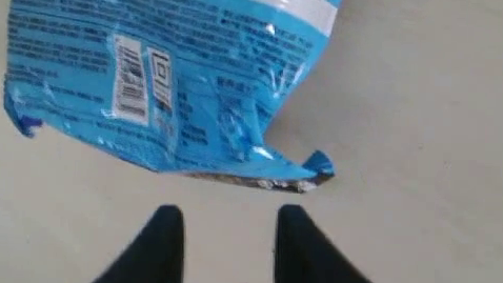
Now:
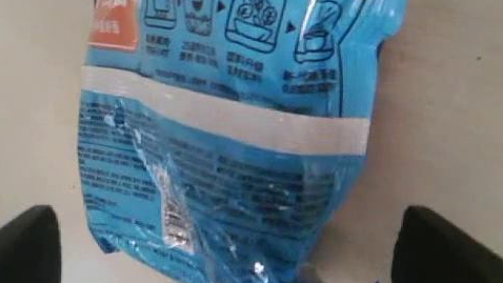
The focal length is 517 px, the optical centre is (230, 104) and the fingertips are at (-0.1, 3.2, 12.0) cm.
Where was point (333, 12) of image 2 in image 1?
out of view
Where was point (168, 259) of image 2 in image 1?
[115, 131]
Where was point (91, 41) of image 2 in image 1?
out of view
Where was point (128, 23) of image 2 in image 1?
out of view
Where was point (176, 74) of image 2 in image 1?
out of view
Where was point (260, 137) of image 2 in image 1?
out of view
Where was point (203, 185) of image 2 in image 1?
[203, 36]
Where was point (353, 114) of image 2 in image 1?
out of view
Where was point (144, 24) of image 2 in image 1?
out of view
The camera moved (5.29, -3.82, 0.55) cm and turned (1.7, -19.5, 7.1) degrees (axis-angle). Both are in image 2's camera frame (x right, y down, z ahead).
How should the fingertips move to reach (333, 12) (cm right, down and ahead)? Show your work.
In image 1: out of view, so can't triangulate
Estimated depth: about 13.1 cm
Right of the camera = (x - centre x) * depth / focal length = (333 - 230) * 13.1 / 517 = 2.6 cm
Down from the camera = (y - centre y) * depth / focal length = (12 - 104) * 13.1 / 517 = -2.3 cm
Offset = (right, down, depth) - fingertips = (2.6, -2.3, 13.1) - (-0.1, 3.2, 12.0) = (2.7, -5.5, 1.1) cm
Between the fingers? no
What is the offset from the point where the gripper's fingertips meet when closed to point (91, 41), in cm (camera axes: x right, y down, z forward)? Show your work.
In image 1: out of view, so can't triangulate
Estimated depth: about 20.8 cm
Right of the camera = (x - centre x) * depth / focal length = (91 - 230) * 20.8 / 517 = -5.6 cm
Down from the camera = (y - centre y) * depth / focal length = (41 - 104) * 20.8 / 517 = -2.5 cm
Offset = (right, down, depth) - fingertips = (-5.6, -2.5, 20.8) - (-0.1, 3.2, 12.0) = (-5.5, -5.7, 8.8) cm
Between the fingers? no
